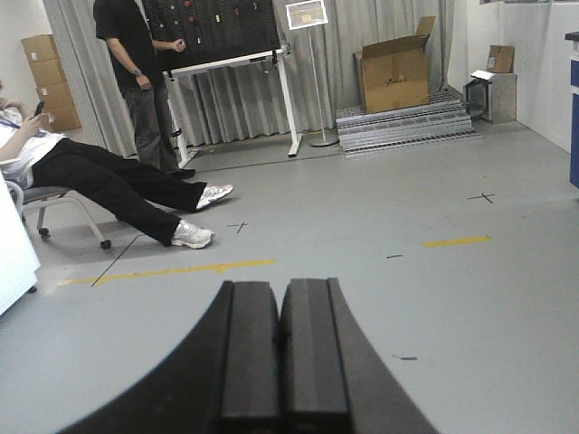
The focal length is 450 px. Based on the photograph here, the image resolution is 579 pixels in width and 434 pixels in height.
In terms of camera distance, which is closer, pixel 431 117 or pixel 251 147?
pixel 431 117

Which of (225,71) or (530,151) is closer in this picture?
(530,151)

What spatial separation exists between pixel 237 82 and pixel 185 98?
1.788ft

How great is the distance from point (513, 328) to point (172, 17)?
3026 mm

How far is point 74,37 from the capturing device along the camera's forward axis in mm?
4195

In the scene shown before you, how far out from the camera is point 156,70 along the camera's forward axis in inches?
124.58

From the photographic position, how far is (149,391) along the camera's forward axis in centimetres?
7.9

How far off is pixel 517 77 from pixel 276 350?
3786 mm

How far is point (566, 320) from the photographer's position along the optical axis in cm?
138.2

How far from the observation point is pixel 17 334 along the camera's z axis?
1.902 metres

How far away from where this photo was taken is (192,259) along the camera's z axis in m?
2.227

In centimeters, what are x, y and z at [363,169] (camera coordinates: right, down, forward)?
(57.3, -18.6, 301.3)

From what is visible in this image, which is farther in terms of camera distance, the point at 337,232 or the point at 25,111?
the point at 25,111

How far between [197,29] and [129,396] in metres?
3.579

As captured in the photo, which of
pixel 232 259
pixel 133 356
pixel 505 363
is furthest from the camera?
pixel 232 259

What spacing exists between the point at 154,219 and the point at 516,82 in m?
2.772

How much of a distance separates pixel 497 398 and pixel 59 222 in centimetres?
287.0

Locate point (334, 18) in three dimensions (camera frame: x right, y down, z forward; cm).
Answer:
(48.4, -154.2, 388.4)

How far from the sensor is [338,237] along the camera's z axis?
85.55 inches

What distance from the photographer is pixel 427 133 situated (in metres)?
3.366

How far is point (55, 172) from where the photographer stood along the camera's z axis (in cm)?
237.5

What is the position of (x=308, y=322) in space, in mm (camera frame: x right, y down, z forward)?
(7, 29, 103)

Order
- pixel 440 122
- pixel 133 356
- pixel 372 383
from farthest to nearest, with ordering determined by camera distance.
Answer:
1. pixel 440 122
2. pixel 133 356
3. pixel 372 383
